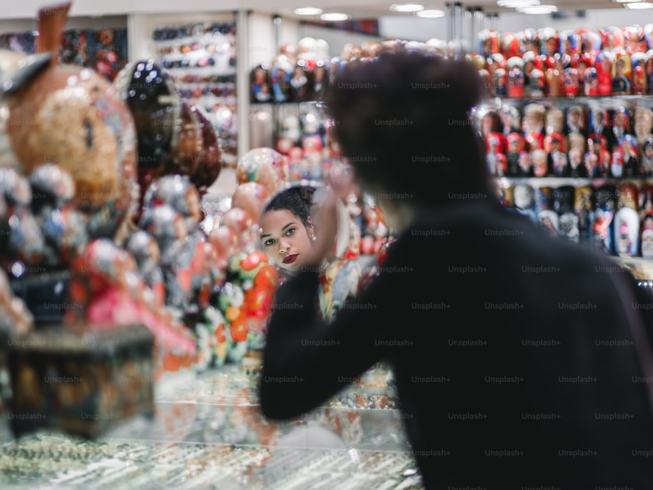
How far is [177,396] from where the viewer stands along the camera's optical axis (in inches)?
61.8

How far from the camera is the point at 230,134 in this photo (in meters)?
5.41

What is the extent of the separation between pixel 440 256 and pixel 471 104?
20 centimetres

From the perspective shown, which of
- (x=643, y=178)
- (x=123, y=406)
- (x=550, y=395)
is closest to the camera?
(x=550, y=395)

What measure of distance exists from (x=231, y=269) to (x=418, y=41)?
12.4 feet

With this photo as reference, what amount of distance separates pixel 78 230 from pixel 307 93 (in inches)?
162

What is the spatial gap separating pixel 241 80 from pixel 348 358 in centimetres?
444

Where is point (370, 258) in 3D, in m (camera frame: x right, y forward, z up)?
(0.09, 2.08, -0.03)

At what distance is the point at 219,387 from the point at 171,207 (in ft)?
1.21

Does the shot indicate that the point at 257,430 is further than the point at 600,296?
Yes

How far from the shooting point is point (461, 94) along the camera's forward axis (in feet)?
3.83

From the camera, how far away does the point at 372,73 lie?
1163mm

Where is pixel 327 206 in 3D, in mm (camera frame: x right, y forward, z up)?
(1, 1250, 48)

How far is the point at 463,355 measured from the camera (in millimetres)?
1145

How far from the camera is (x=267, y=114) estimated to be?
5.53 metres

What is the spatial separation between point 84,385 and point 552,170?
440 cm

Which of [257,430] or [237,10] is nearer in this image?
[257,430]

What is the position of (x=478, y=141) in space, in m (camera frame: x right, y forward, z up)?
(0.18, 1.19, 0.12)

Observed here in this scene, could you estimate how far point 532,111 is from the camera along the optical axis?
537 cm

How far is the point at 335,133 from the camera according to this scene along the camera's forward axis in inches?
47.4

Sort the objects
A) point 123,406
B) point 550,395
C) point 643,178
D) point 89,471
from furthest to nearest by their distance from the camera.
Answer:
point 643,178, point 89,471, point 123,406, point 550,395

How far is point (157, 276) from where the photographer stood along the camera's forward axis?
58.7 inches

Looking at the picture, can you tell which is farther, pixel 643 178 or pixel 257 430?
pixel 643 178
